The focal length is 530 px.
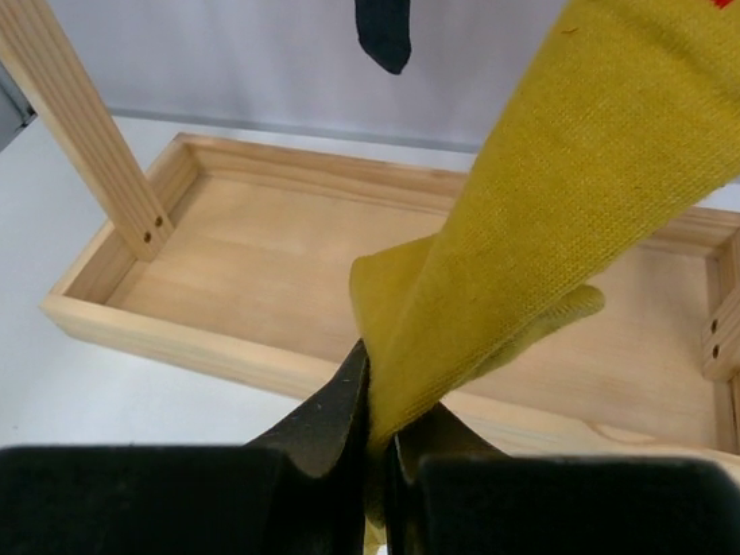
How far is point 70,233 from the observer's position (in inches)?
22.54

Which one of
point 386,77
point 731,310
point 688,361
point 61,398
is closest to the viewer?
point 731,310

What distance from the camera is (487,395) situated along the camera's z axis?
1.341ft

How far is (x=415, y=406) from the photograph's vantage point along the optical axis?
94 mm

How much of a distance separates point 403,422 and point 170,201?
52.6cm

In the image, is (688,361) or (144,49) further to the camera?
(144,49)

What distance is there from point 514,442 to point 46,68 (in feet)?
1.390

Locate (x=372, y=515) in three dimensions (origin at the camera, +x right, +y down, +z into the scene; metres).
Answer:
(0.001, 0.050, 0.110)

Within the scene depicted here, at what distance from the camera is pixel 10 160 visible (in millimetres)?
664

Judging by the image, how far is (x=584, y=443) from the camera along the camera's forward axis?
0.338 meters

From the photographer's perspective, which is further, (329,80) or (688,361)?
(329,80)

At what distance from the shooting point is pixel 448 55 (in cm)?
54.2

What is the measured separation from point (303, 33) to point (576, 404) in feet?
1.511

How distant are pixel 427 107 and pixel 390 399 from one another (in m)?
0.547

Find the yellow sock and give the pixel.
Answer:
(591, 151)

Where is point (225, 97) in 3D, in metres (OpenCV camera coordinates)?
(-0.182, -0.228, 0.671)

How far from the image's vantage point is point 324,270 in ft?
1.647

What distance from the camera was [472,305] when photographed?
8.3cm
